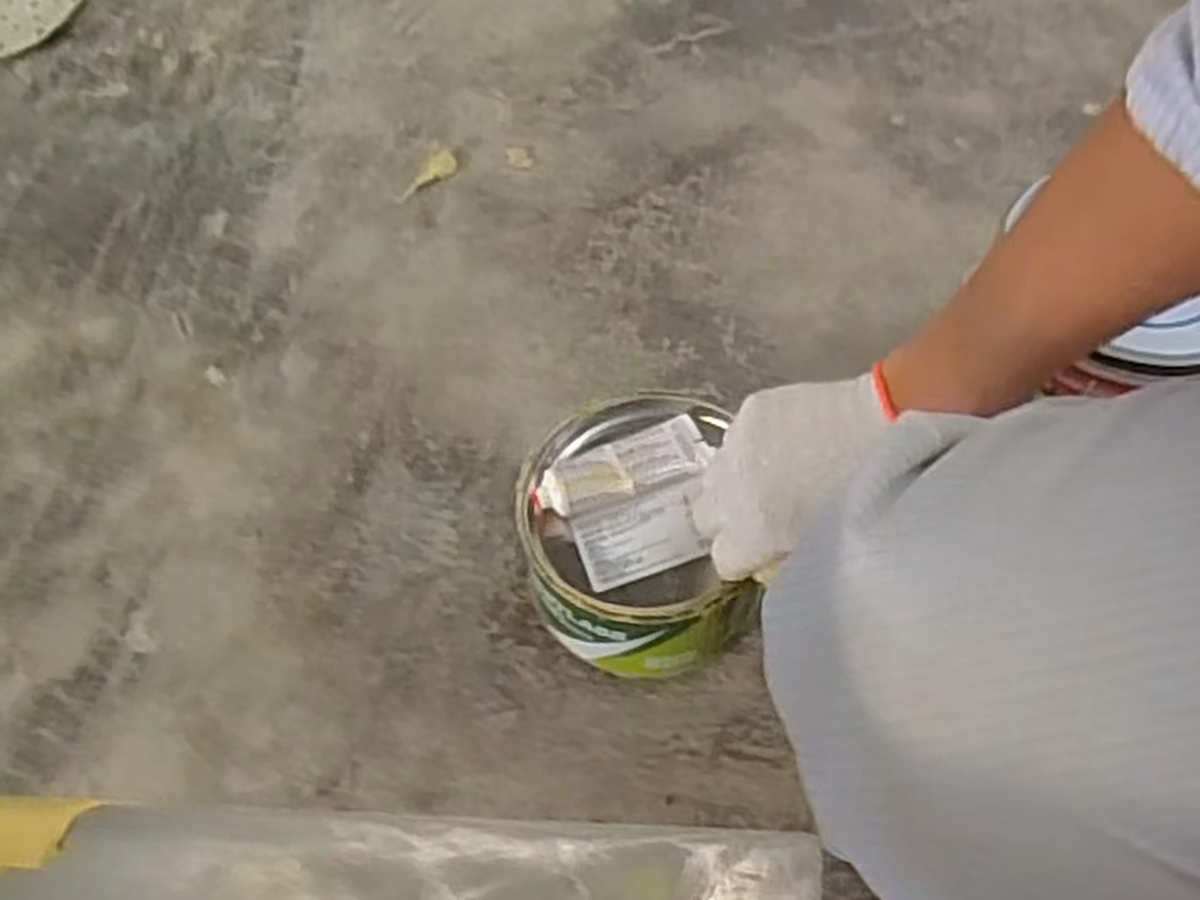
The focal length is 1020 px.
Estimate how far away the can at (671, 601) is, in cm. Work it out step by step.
Endpoints: (639, 393), (639, 679)
Actual size ≈ 17.9 cm
Size in the image = 679 - 393 = 286 px
Depth = focal length * actual size / size in the image = 1020 * 17.9 / 286 = 63.8 cm
